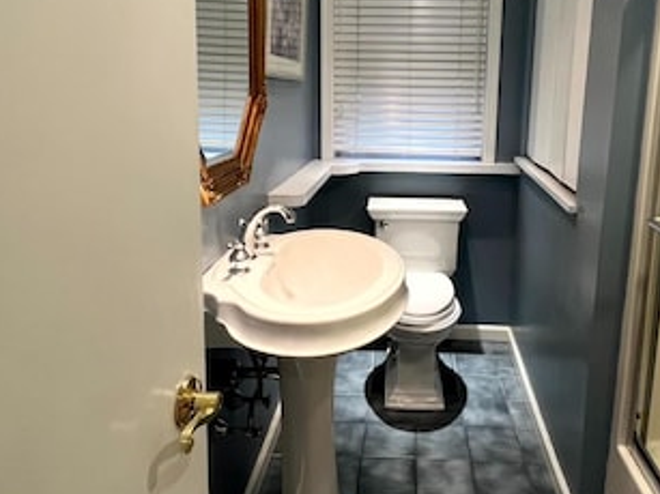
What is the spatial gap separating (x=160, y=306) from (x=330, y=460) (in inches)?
41.5

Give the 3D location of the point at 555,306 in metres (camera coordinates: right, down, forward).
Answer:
(0.88, 0.22, 2.00)

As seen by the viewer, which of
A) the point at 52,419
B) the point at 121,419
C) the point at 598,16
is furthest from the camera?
the point at 598,16

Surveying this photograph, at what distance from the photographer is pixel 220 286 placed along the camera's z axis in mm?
1310

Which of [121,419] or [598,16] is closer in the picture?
[121,419]

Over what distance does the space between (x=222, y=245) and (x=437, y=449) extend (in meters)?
1.24

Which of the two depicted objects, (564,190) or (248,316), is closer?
(248,316)

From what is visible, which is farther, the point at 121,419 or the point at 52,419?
the point at 121,419

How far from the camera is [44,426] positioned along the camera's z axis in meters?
0.56

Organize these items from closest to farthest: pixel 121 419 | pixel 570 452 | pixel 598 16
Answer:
pixel 121 419
pixel 598 16
pixel 570 452

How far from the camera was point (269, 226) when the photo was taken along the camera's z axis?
6.80ft

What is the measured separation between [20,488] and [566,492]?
1755mm

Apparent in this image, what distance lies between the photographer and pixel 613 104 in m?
1.36

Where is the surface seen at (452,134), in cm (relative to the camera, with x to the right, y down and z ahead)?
(65, -60, 266)

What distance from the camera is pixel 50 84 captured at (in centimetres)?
50

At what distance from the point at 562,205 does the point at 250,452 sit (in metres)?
1.36

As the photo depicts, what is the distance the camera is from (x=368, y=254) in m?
1.59

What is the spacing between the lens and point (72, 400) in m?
0.60

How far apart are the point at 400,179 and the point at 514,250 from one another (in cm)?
71

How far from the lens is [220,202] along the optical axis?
4.87 feet

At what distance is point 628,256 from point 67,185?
1.44 m

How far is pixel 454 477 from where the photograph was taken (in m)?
2.02

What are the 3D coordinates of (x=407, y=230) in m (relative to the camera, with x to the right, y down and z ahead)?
(0.40, -0.10, 2.57)
